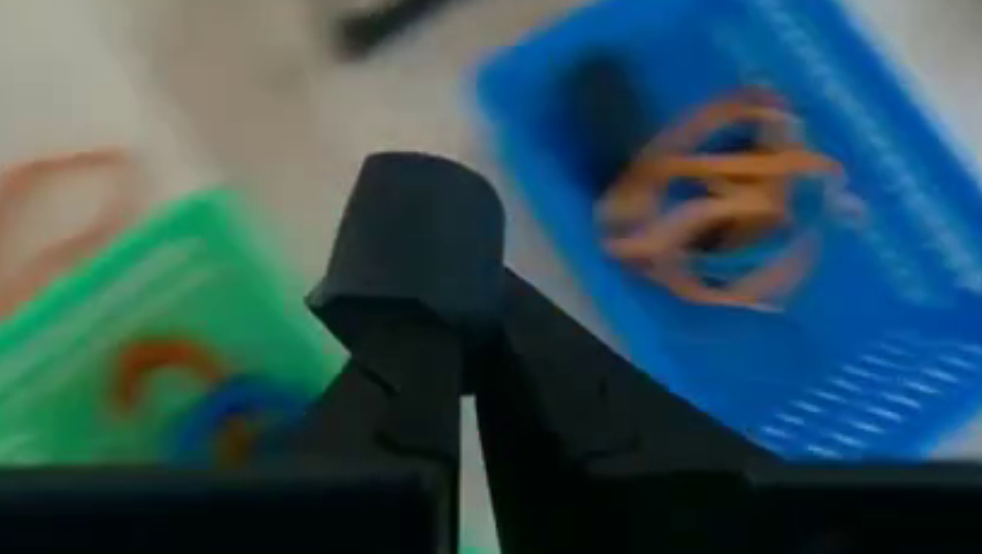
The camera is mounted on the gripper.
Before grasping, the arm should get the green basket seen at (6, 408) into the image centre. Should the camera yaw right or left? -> left
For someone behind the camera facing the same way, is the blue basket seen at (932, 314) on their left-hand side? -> no
